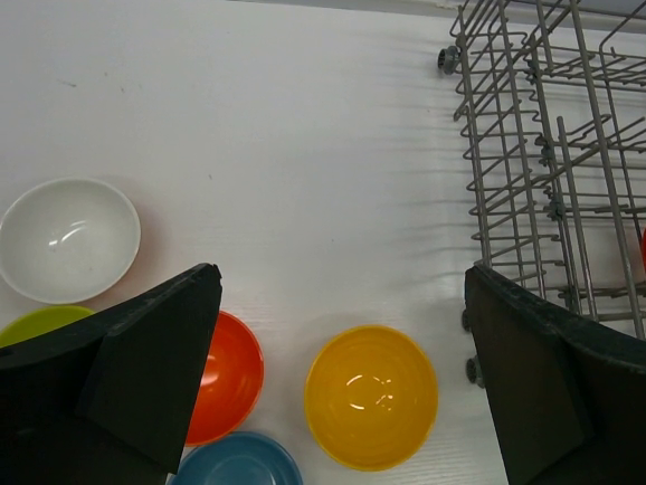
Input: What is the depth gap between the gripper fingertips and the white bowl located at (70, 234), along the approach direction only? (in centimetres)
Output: 17.4
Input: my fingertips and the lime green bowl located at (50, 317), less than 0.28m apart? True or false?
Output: false
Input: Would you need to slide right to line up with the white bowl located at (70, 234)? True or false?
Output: false
